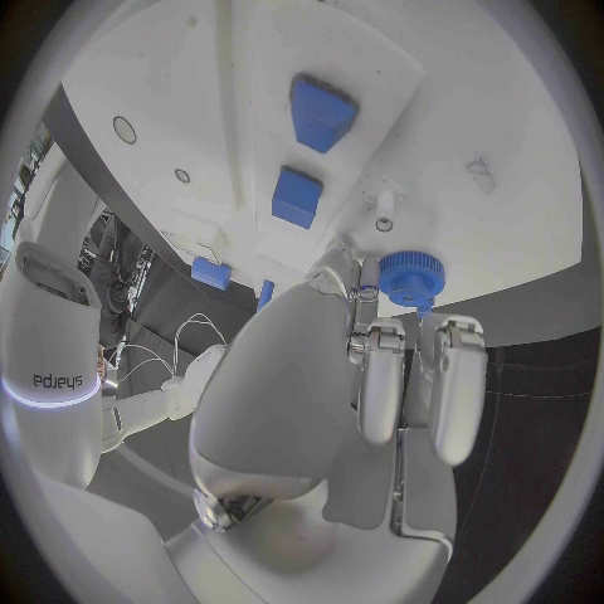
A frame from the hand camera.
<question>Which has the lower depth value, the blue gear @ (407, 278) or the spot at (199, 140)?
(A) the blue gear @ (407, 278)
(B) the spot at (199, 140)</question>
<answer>(B)</answer>
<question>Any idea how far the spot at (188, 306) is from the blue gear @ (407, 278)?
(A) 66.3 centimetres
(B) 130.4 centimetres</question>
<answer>(B)</answer>
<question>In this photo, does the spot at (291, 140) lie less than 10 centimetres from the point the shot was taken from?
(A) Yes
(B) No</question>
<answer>(A)</answer>
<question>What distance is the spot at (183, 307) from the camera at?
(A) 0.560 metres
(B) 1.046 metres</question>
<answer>(B)</answer>
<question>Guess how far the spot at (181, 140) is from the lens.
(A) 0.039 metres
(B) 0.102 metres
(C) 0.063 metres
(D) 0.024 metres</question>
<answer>(C)</answer>
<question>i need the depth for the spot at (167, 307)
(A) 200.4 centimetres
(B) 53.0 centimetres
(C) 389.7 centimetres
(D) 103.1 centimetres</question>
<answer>(D)</answer>
